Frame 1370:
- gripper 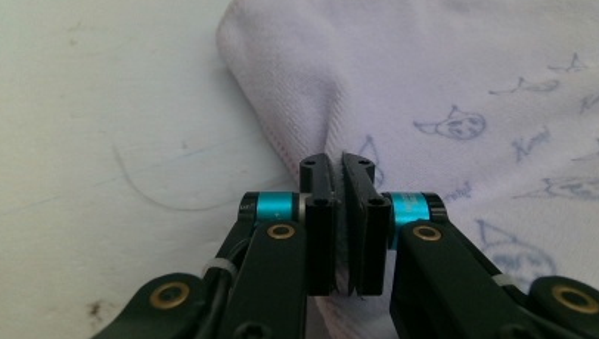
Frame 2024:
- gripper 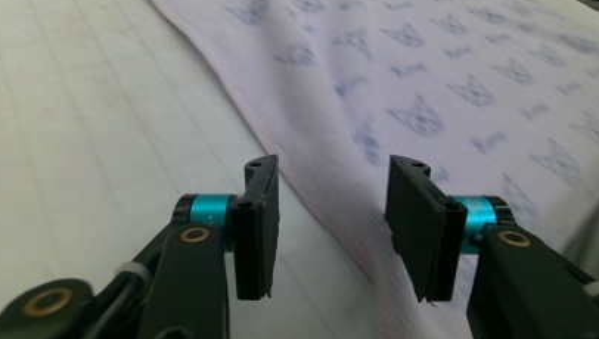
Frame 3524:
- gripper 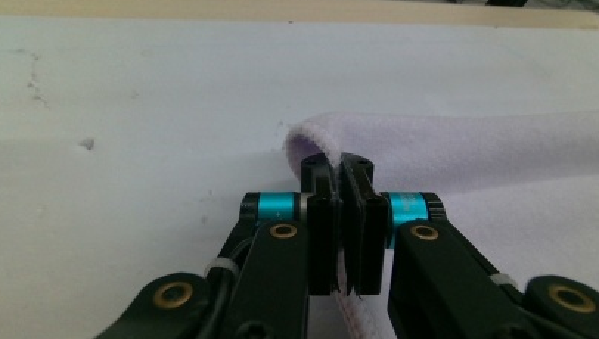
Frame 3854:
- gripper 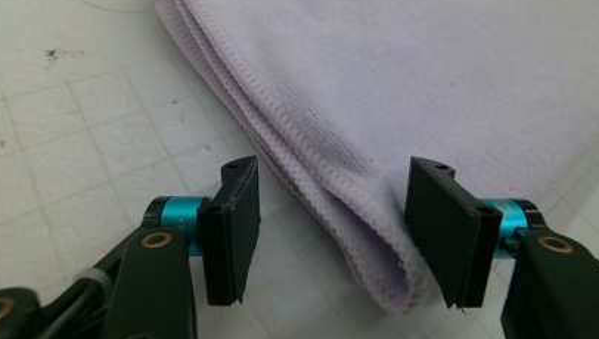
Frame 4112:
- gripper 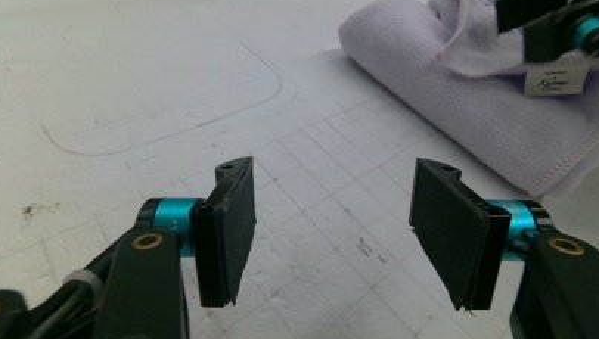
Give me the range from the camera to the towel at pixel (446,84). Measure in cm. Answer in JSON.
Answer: {"answer_cm": 21.1}
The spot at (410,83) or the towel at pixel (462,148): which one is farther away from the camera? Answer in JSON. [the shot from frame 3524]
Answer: {"answer": "spot at (410,83)"}
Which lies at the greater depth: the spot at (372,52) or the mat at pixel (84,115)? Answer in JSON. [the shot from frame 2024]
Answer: {"answer": "spot at (372,52)"}
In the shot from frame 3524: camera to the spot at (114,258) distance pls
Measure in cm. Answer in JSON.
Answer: {"answer_cm": 11.0}
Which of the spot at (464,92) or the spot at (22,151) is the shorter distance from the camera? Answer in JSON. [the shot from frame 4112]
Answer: {"answer": "spot at (22,151)"}
